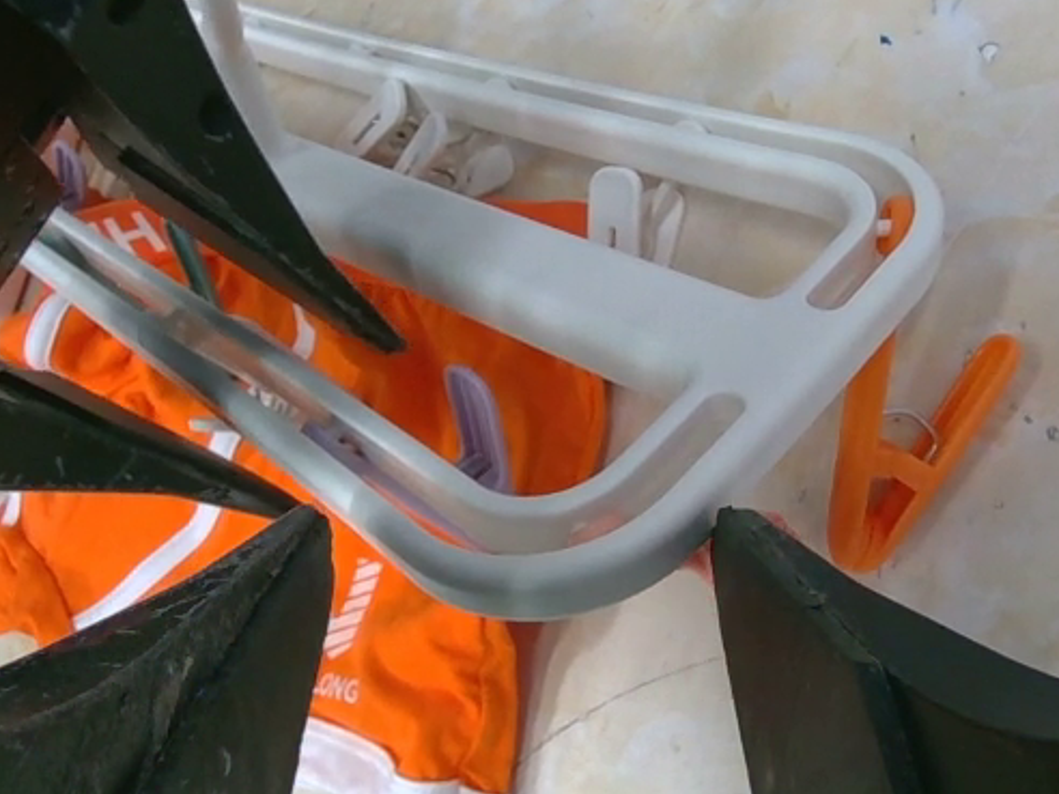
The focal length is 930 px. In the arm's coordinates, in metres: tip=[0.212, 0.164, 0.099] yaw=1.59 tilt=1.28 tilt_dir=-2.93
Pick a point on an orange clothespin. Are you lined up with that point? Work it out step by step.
Orange clothespin: at (890, 476)
Spot straight below the gripper: (532, 526)
Offset right in the image ~ 0.042 m
Offset up in the image ~ 0.021 m
Image right, in the arm's axes = (cos(yaw), sin(yaw)) = (cos(1.59), sin(1.59)) = (-0.019, 1.000)
Image up, in the arm's axes = (-sin(yaw), cos(yaw)) = (-1.000, -0.019)
Move = offset right * image right + offset up * image up = 0.042 * (-0.019, 1.000) + 0.021 * (-1.000, -0.019) = (-0.022, 0.042) m
Target = tip + move = (0.212, 0.164) + (-0.022, 0.042) = (0.190, 0.206) m
Length of the move = sqrt((-0.022)**2 + 0.042**2) = 0.047 m
Lined up (within 0.02 m)? 0.047 >= 0.02, so no
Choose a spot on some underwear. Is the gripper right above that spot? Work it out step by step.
Underwear: at (59, 556)
Spot straight below the gripper: (532, 526)
Offset right in the image ~ -0.241 m
Offset up in the image ~ 0.029 m, ignoring height (the point only appears below the landing spot because of the viewpoint)
Image right, in the arm's axes = (cos(yaw), sin(yaw)) = (cos(1.59), sin(1.59)) = (-0.019, 1.000)
Image up, in the arm's axes = (-sin(yaw), cos(yaw)) = (-1.000, -0.019)
Move = offset right * image right + offset up * image up = -0.241 * (-0.019, 1.000) + 0.029 * (-1.000, -0.019) = (-0.024, -0.242) m
Target = tip + move = (0.212, 0.164) + (-0.024, -0.242) = (0.188, -0.078) m
Length of the move = sqrt((-0.024)**2 + (-0.242)**2) = 0.243 m
Lined up (within 0.02 m)? 0.243 >= 0.02, so no
